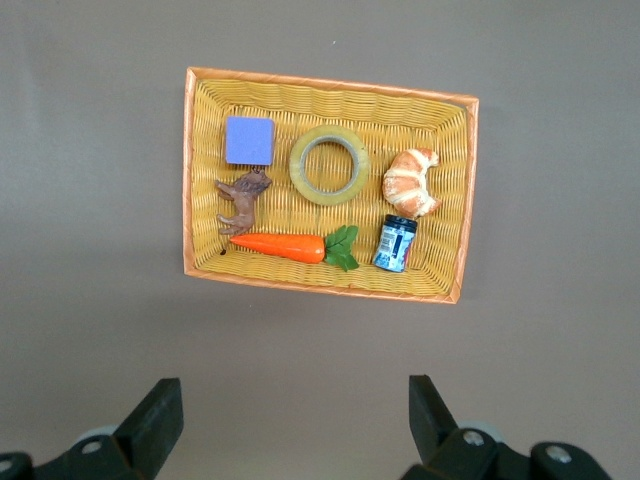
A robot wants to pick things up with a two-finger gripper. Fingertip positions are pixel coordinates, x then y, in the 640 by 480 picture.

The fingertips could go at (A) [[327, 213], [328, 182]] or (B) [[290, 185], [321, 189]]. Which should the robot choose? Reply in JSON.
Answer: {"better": "A", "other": "finger_hits_object"}

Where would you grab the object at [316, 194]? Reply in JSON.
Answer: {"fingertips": [[344, 171], [372, 178]]}

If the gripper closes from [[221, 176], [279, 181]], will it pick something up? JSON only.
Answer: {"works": false, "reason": "misses"}

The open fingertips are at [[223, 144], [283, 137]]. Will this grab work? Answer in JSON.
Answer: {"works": true}

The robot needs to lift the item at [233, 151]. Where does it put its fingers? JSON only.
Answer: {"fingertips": [[222, 141], [281, 145]]}

